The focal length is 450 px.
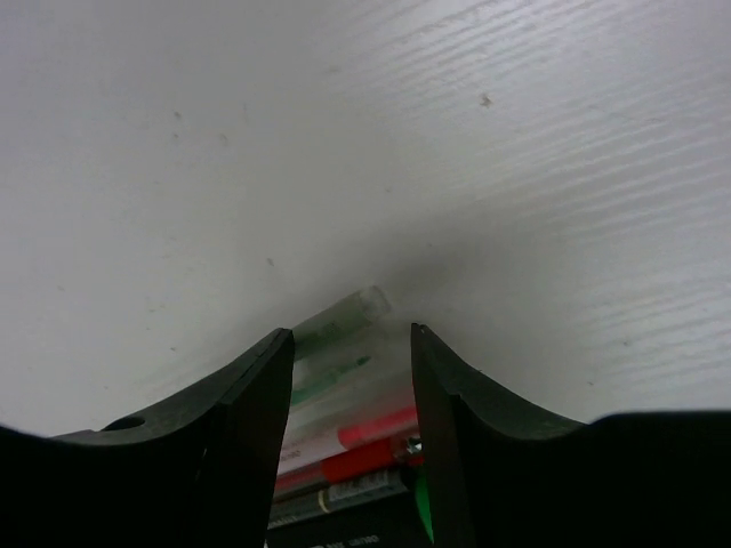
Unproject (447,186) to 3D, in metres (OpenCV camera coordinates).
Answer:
(0.024, -0.028, 0.138)

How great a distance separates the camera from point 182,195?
6.38 inches

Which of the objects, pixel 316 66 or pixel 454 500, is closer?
pixel 454 500

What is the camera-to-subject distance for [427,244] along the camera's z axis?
5.69 inches

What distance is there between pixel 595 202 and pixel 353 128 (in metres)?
0.07

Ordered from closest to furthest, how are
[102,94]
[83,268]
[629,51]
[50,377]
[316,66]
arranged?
[629,51] < [316,66] < [102,94] < [83,268] < [50,377]

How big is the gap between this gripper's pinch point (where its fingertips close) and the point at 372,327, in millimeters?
11

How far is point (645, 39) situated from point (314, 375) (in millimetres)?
144

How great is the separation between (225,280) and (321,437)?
0.07 metres

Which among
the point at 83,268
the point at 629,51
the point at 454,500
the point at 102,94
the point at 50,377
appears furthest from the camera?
the point at 50,377

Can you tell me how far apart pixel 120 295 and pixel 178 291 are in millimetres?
28

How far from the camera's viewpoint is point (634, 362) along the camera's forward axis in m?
0.14

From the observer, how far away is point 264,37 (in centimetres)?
13.9

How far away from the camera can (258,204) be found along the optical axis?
0.16m

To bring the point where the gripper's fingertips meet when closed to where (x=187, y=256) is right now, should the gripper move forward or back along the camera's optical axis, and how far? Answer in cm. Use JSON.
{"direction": "forward", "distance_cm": 1.9}

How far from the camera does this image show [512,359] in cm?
14.8

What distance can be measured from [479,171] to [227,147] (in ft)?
0.27

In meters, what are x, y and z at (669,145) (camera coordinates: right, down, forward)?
(0.082, -0.036, 0.121)

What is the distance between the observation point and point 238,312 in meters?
0.17

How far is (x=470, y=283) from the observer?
145 mm

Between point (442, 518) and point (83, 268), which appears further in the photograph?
point (83, 268)

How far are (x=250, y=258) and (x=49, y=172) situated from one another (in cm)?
9.0

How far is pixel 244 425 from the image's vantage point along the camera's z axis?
0.303 ft

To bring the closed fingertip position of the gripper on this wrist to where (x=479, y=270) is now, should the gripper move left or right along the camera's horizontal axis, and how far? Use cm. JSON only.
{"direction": "right", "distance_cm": 4.0}

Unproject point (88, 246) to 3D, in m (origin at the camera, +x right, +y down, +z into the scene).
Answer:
(-0.112, -0.013, 0.179)

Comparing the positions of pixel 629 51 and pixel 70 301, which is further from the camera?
pixel 70 301

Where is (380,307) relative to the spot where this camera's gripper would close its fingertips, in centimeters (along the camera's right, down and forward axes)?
(1.0, -0.9, 0.5)
